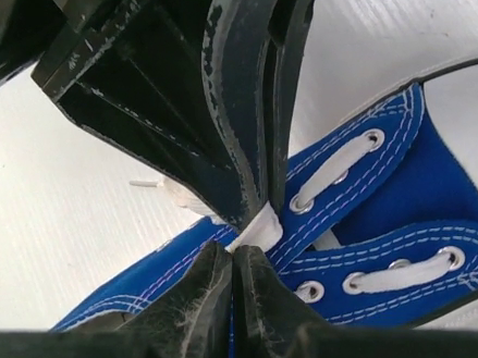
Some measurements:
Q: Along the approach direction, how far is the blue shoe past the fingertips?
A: Roughly 0.9 inches.
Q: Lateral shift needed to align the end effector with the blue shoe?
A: Right: 2.9 inches.
